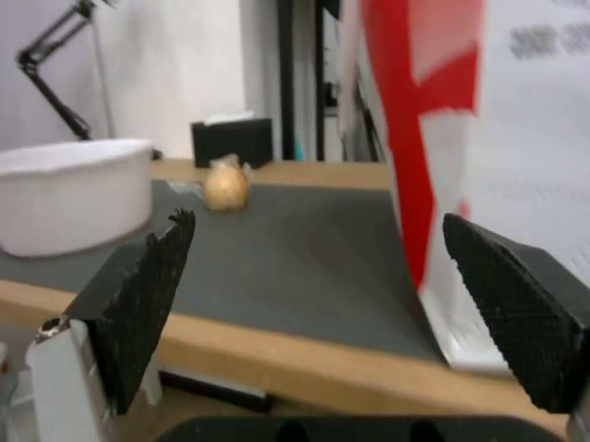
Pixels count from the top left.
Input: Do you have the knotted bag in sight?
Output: Yes
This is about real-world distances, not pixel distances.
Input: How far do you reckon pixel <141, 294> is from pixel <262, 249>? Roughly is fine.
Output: 32 cm
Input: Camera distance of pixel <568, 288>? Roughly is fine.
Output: 8 cm
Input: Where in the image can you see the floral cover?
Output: Not found
